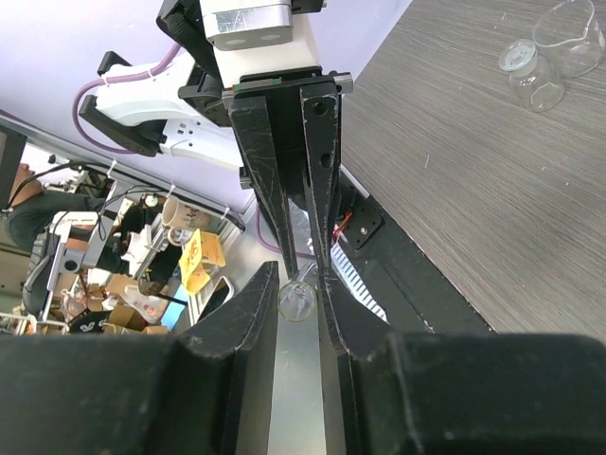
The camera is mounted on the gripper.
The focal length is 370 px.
How far is the surface at column 152, row 284 from me, looking through this camera, in m? -> 1.72
Give the depth of the surface at column 383, row 31 relative to the camera. In m, please. -> 0.78
I'm checking: the surface at column 200, row 130 further than 1 m from the camera? -> No.
am i right that the surface at column 558, row 258 is further from camera than the surface at column 411, row 306 -> No.
Depth estimate for the surface at column 567, row 95, please. In m, please. -> 0.44
